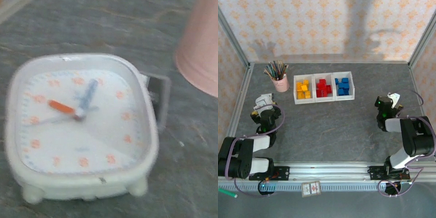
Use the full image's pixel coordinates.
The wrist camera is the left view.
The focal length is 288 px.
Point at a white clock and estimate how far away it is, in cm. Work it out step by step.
Pixel: (80, 125)
Endpoints: (4, 132), (155, 121)
Size in pixels = √((155 − 4)² + (132 − 121)²) = 151 px
True size ≈ 9.0 cm
Depth = focal length × true size / size in pixels = 288 × 9.0 / 151 = 17.2 cm
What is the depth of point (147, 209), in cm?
17.7
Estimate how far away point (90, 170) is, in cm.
15.8
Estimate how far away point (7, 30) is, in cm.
30.6
